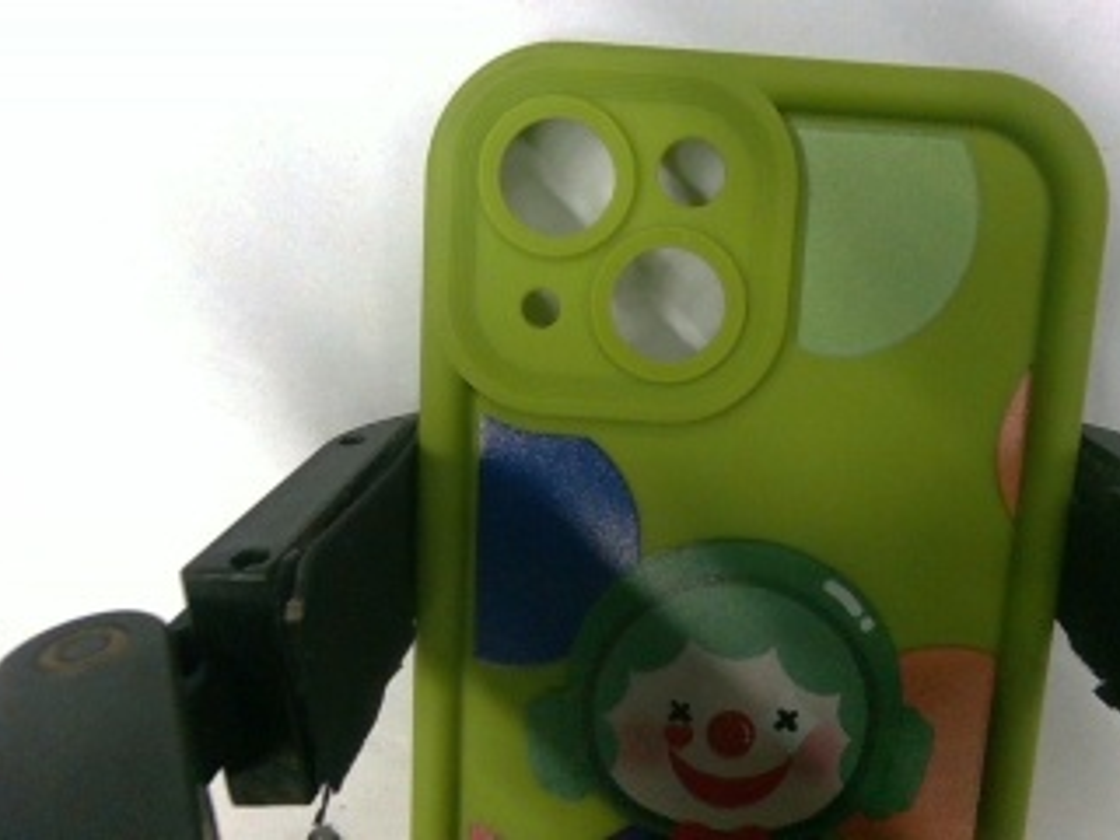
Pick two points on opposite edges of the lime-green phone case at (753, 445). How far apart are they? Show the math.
Actual size ≈ 6.9 cm
Opposite edges: (423, 439), (1077, 451)
Size in the image = √((1077 − 423)² + (451 − 439)²) = 654 px
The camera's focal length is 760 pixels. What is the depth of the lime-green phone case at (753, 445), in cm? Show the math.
Depth = focal length × actual size / size in the image = 760 × 6.9 / 654 = 8.0 cm
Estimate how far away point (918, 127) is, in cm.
8.2
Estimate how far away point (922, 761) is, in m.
0.085
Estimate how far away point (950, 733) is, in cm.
8.4
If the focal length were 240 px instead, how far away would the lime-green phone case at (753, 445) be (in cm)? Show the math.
Depth = focal length × actual size / size in the image = 240 × 6.9 / 654 = 2.5 cm
